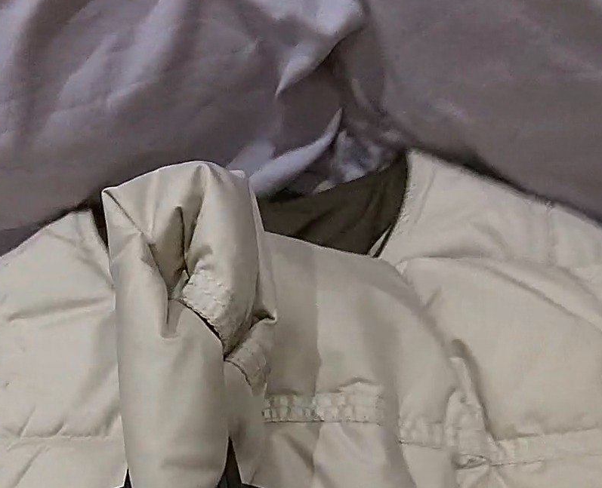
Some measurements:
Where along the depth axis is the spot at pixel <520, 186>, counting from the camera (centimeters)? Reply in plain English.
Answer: The z-distance from the camera to the spot at pixel <520, 186> is 28.5 centimetres.
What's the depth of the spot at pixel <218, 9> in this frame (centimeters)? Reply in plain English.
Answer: The camera is separated from the spot at pixel <218, 9> by 23.7 centimetres.
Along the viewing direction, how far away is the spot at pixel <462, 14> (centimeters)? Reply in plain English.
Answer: The distance from the camera to the spot at pixel <462, 14> is 21.7 centimetres.
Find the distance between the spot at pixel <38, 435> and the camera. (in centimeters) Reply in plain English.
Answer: The distance between the lens and the spot at pixel <38, 435> is 21.4 centimetres.
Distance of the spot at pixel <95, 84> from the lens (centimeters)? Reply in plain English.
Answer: The spot at pixel <95, 84> lies at roughly 23.8 centimetres from the camera.
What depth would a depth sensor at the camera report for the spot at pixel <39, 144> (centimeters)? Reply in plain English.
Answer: The photo places the spot at pixel <39, 144> at a depth of 24.9 centimetres.
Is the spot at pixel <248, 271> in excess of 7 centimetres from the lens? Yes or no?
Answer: Yes
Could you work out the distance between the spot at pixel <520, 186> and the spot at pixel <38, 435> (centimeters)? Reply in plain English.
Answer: The real-world distance between the spot at pixel <520, 186> and the spot at pixel <38, 435> is approximately 33.5 centimetres.
